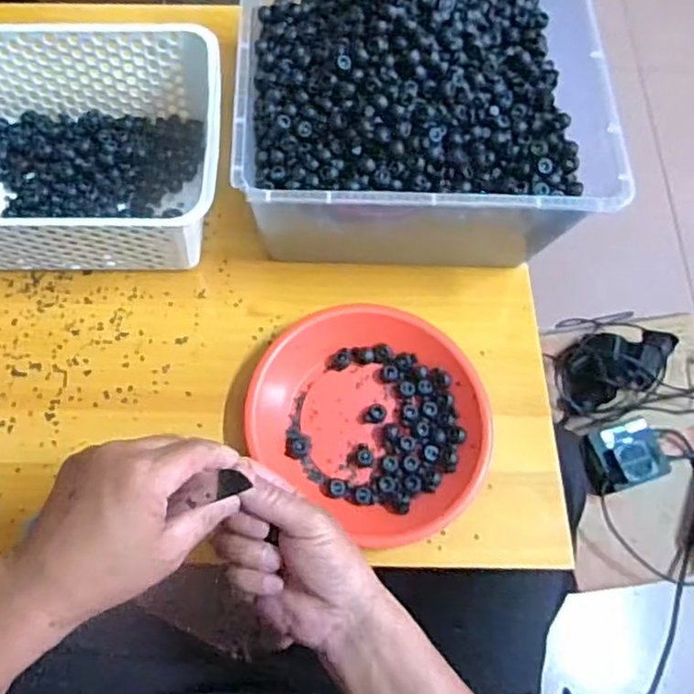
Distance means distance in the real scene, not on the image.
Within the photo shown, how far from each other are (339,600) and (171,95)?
48.0 centimetres

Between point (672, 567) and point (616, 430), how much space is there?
0.167m

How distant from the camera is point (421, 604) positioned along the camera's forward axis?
0.563 metres

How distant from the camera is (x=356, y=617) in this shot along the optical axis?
16.69 inches

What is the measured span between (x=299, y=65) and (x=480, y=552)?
0.431 metres

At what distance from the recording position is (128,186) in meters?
0.609

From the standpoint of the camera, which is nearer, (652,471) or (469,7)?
(469,7)

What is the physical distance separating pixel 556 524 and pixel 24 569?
0.403 meters

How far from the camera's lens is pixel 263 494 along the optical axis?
0.421 meters

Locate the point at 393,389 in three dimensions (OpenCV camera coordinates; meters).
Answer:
(0.034, 0.034, 0.581)

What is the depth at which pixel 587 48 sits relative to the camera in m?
0.566

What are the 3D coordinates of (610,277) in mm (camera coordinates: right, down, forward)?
(506, -144, 1382)

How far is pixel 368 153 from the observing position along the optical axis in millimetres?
544

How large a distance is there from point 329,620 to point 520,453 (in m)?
0.231

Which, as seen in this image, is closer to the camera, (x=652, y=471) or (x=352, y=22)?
(x=352, y=22)

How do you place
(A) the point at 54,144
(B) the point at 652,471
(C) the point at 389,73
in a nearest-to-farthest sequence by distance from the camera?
(C) the point at 389,73
(A) the point at 54,144
(B) the point at 652,471

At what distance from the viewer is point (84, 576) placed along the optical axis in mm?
344

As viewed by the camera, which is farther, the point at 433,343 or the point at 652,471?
the point at 652,471

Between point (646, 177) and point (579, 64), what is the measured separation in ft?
2.790

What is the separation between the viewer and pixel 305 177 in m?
0.553

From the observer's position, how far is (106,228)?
0.501 metres

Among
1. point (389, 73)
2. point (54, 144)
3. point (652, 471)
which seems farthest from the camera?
point (652, 471)

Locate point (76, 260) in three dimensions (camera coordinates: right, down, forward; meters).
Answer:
(-0.240, -0.078, 0.555)
